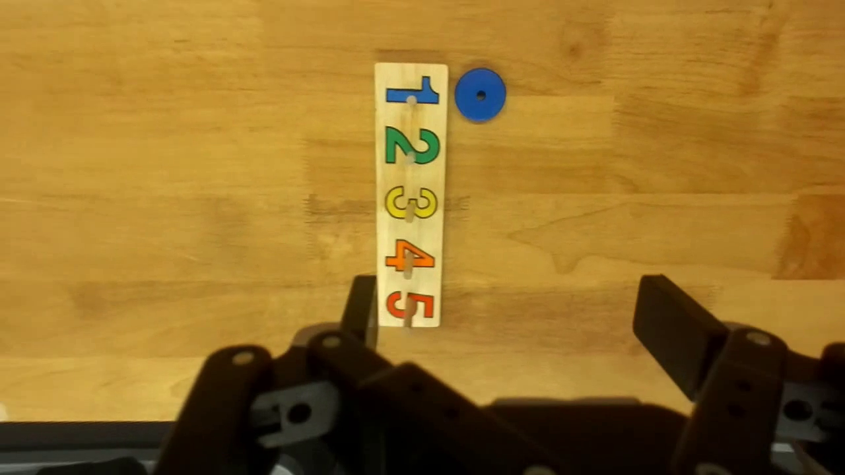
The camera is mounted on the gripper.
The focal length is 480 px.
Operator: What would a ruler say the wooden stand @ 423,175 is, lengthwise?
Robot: Approx. 22.2 cm.
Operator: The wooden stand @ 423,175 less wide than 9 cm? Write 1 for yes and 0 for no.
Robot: 1
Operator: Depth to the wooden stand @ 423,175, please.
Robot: Approx. 39.2 cm.
